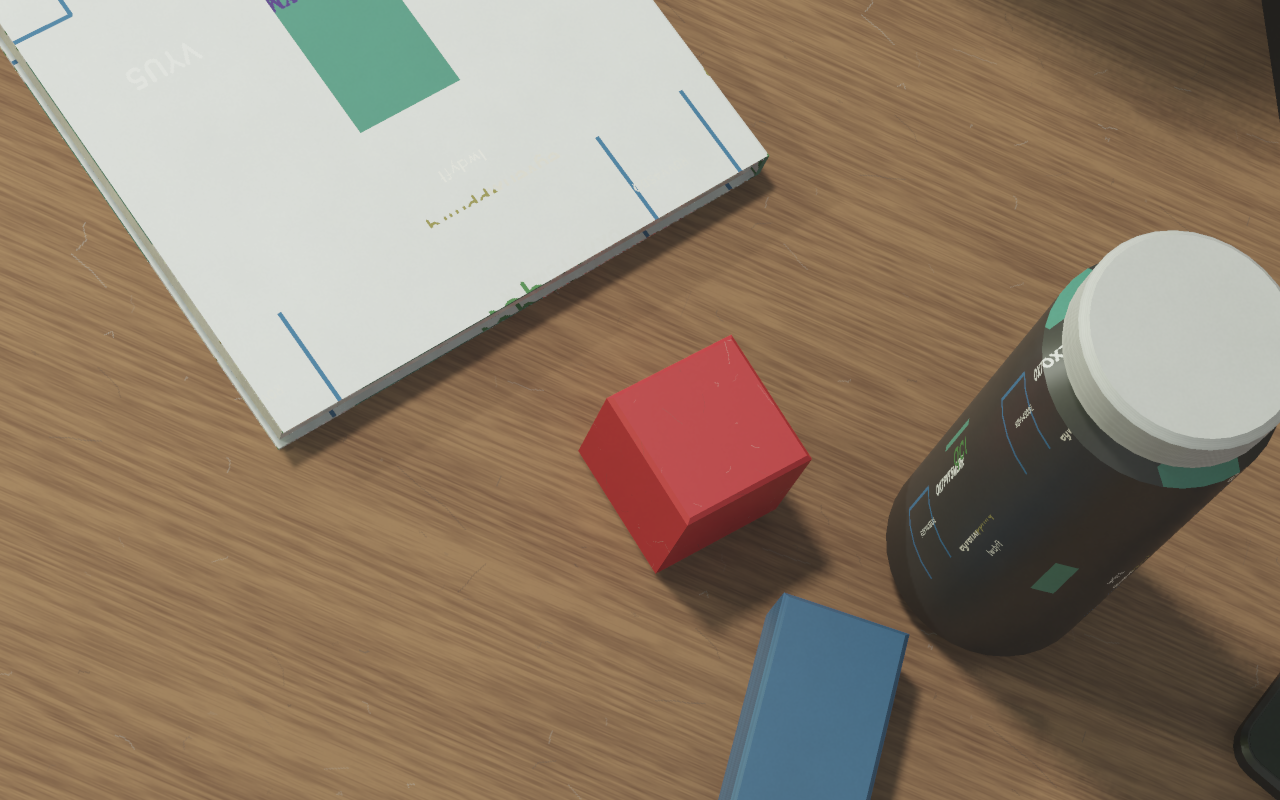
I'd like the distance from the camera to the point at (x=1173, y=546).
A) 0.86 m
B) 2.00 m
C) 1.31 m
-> A
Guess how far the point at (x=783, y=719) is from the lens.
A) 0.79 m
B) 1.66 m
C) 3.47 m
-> A
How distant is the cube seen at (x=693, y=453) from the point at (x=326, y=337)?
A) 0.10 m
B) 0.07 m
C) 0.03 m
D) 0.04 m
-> A
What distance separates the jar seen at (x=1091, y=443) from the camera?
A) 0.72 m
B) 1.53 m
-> A
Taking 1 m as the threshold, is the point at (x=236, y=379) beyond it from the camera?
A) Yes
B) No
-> B
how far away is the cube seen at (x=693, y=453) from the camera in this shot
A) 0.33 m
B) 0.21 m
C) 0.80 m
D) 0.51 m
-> C
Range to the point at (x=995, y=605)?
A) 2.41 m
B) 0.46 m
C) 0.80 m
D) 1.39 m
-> C
